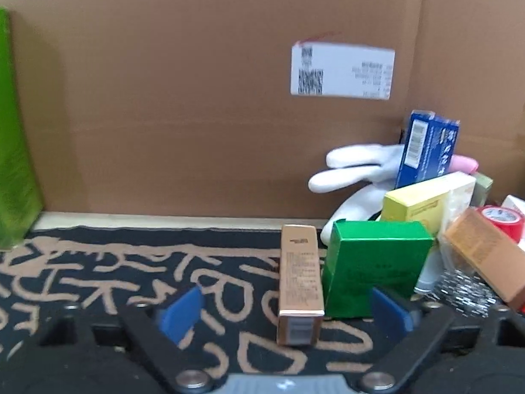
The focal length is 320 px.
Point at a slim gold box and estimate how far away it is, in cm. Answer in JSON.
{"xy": [301, 280], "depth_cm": 18.2}
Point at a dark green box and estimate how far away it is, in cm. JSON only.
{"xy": [376, 267], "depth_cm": 17.8}
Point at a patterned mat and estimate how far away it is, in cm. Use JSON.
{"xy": [92, 275], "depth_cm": 20.3}
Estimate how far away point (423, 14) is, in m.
0.20
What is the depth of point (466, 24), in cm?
20.1
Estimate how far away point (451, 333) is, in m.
0.08
